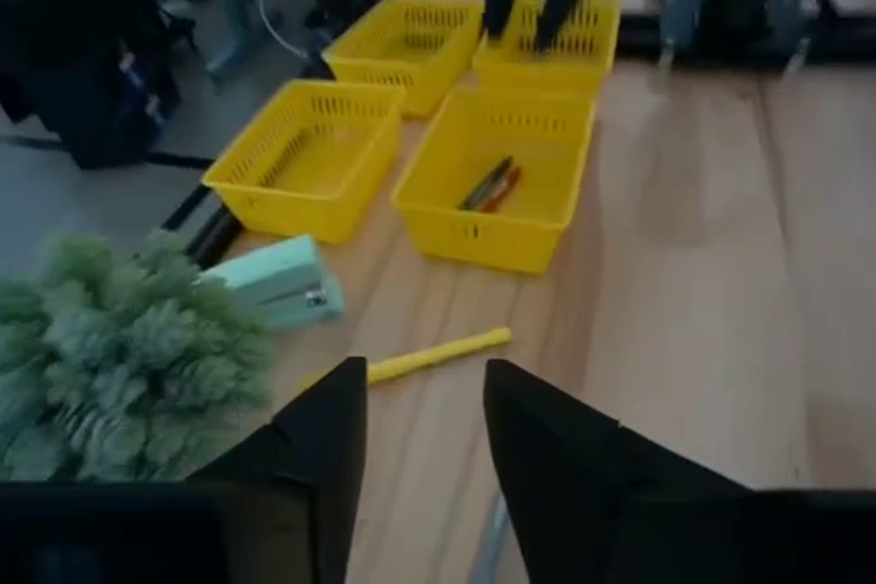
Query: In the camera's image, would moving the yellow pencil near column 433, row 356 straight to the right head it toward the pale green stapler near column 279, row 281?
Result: no
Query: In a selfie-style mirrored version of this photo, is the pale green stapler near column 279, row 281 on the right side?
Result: yes
